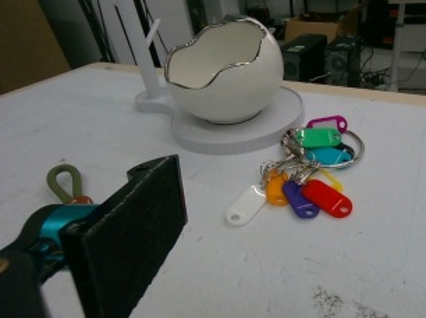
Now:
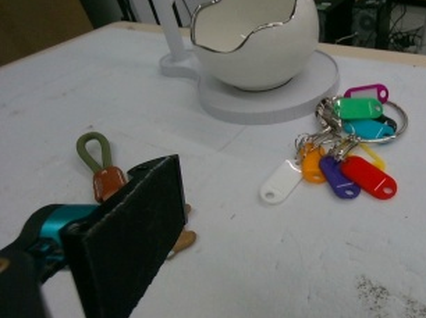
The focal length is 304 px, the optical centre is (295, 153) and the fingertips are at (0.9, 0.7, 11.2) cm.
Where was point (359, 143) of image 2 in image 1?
[320, 168]
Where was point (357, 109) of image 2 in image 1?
[318, 138]
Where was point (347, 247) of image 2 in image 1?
[305, 262]
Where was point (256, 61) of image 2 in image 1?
[226, 97]
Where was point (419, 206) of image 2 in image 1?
[372, 222]
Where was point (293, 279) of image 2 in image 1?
[254, 294]
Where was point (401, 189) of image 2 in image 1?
[356, 208]
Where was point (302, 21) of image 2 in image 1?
[267, 61]
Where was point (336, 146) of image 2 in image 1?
[298, 171]
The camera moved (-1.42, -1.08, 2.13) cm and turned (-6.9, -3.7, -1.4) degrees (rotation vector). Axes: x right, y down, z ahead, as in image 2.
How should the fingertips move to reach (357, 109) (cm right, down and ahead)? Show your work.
Match in image 1: (318, 138)
Lens distortion: small
Without the rotation = (318, 138) rotated by (6.9, 3.7, 1.4) degrees = (339, 101)
Disparity in x = 339 - 357 = -18 px
Pixels from centre = 339 - 295 = 44 px
Depth = (focal length * move right - pixels from centre * move ahead) / disparity = (304 * (-1.42) - 44 * 2.13) / (-18) = (-431.68 - 93.72) / (-18) = -525.4 / (-18) = 29.2 cm
Right of the camera = (x - centre x) * depth / focal length = (357 - 295) * 29.2 / 304 = 6.0 cm
Down from the camera = (y - centre y) * depth / focal length = (109 - 153) * 29.2 / 304 = -4.2 cm
Offset = (right, down, depth) - fingertips = (6.0, -4.2, 29.2) - (0.9, 0.7, 11.2) = (5.1, -4.9, 18.0) cm
Is that point where the fingertips would close? no
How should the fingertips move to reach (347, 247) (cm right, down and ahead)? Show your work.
Match in image 1: (305, 262)
Lens distortion: small
Without the rotation = (305, 262) rotated by (6.9, 3.7, 1.4) degrees = (322, 223)
Disparity in x = 322 - 347 = -25 px
Pixels from centre = 322 - 295 = 27 px
Depth = (focal length * move right - pixels from centre * move ahead) / disparity = (304 * (-1.42) - 27 * 2.13) / (-25) = (-431.68 - 57.51) / (-25) = -489.19 / (-25) = 19.6 cm
Right of the camera = (x - centre x) * depth / focal length = (347 - 295) * 19.6 / 304 = 3.4 cm
Down from the camera = (y - centre y) * depth / focal length = (247 - 153) * 19.6 / 304 = 6.1 cm
Offset = (right, down, depth) - fingertips = (3.4, 6.1, 19.6) - (0.9, 0.7, 11.2) = (2.5, 5.4, 8.4) cm
Is that point where the fingertips would close? no
